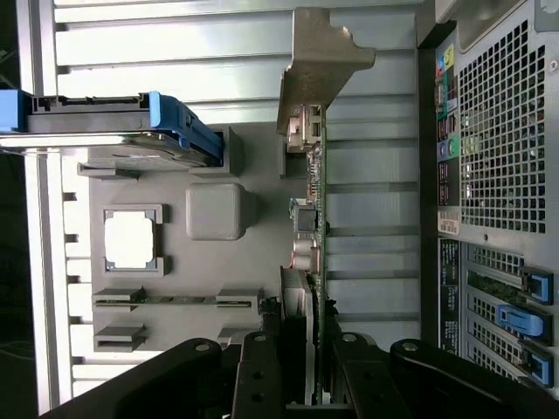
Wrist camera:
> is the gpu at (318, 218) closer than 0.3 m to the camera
yes
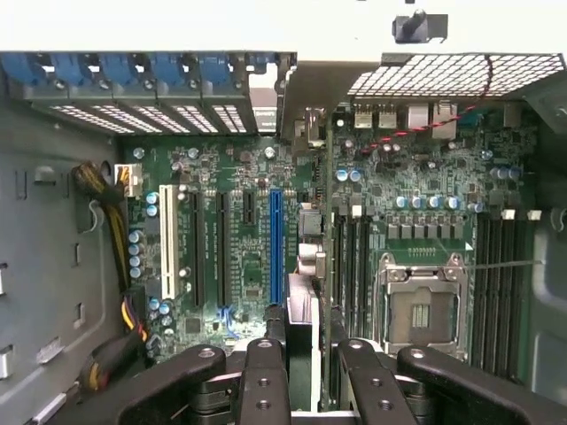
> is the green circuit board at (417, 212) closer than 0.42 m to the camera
yes
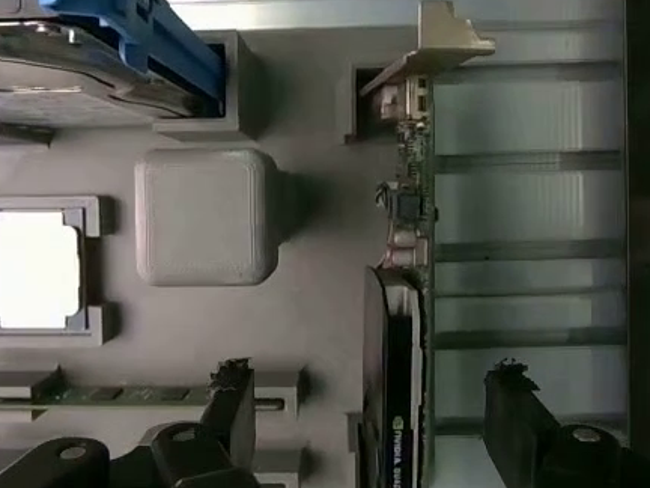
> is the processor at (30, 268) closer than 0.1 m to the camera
no
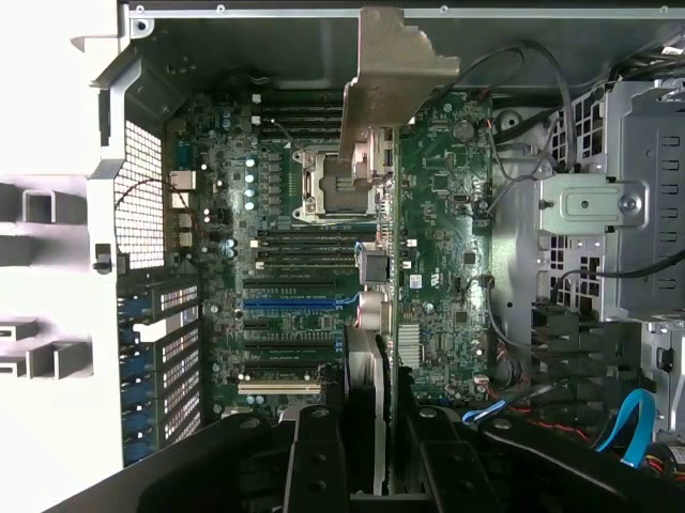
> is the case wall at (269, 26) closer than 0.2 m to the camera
no
